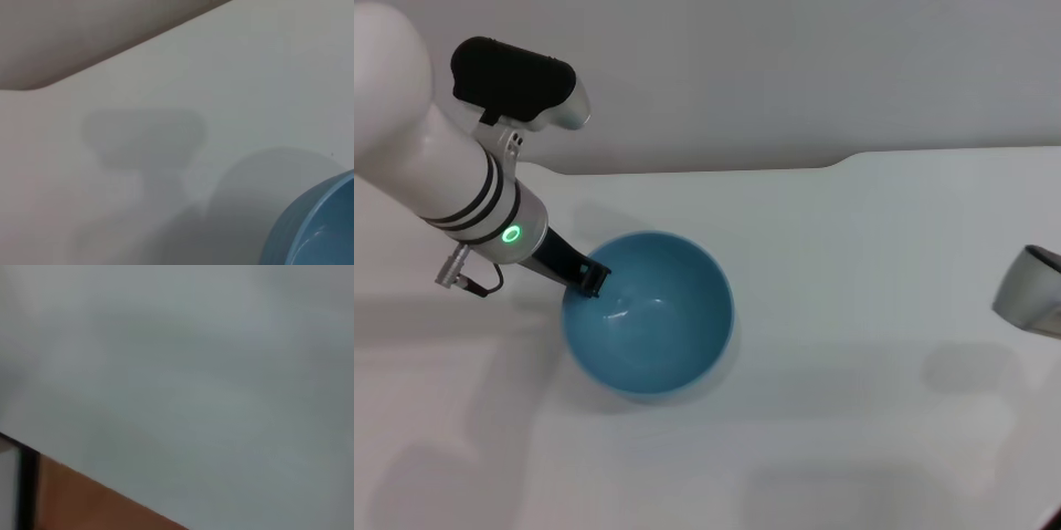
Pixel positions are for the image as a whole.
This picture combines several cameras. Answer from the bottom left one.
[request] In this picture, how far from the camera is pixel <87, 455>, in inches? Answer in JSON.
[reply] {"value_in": 15.1}
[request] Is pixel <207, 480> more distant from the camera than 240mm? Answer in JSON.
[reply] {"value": true}
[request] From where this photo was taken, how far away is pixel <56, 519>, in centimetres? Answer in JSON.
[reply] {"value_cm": 166.8}
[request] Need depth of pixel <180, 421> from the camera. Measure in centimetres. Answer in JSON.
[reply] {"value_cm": 33.7}
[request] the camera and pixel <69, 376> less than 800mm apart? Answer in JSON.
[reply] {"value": true}
